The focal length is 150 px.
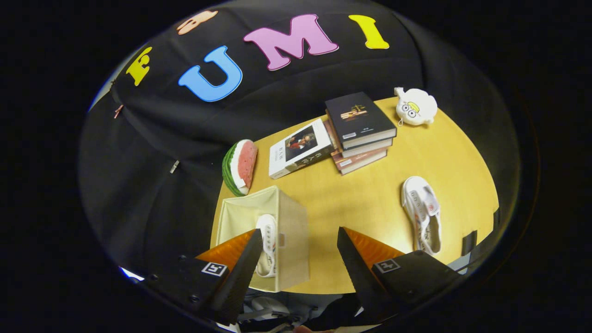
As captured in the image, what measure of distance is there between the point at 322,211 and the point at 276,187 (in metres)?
0.19

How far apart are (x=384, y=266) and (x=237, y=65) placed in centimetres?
80.4

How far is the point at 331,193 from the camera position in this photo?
1.477ft

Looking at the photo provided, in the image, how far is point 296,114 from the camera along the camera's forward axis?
0.75 m

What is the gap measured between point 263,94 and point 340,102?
0.38m

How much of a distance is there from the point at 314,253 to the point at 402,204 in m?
0.28

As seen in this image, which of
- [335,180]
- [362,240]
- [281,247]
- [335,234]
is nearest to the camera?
[362,240]

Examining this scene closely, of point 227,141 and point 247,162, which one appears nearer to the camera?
point 247,162

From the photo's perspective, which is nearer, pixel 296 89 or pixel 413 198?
pixel 413 198

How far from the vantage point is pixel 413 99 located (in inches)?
14.46

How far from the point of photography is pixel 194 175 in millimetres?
908

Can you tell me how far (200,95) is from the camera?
55.0 centimetres

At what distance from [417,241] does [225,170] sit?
0.70 metres

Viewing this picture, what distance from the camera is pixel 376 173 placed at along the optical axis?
1.374ft

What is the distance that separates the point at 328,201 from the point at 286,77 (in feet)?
2.06

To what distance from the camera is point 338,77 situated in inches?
22.59

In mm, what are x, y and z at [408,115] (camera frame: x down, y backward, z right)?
(-231, -401, 379)

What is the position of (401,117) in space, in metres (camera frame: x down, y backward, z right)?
(-0.234, -0.437, 0.374)

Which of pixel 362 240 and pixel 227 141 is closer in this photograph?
pixel 362 240

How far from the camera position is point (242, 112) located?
69.5 centimetres

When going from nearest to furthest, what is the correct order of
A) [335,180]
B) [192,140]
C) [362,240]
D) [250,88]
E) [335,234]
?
[362,240] < [335,234] < [335,180] < [250,88] < [192,140]

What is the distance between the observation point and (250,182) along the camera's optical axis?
2.025ft

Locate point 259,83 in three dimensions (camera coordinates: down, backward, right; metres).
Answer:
(-0.477, -0.572, -0.194)
